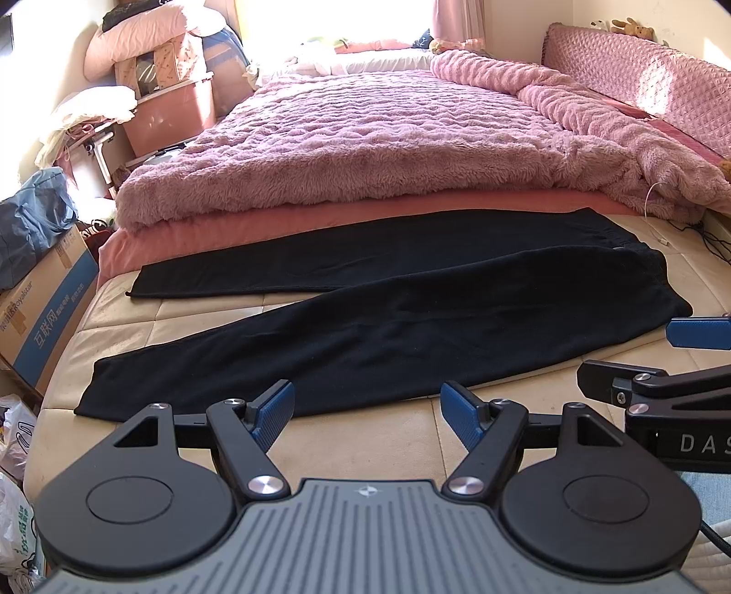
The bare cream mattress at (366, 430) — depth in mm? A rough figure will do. ~326 millimeters.
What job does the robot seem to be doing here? Folding or straightening black pants
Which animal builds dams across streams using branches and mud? The beaver
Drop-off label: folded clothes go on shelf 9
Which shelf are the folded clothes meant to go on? They should go on shelf 9.
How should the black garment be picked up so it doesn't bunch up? Grip it gently by its edges and lift slowly, keeping the fabric flat.
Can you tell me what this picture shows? A gripper faces a bed where a dark garment lies spread out in front of a fluffy pink cover, with boxes and bags piled at the left.
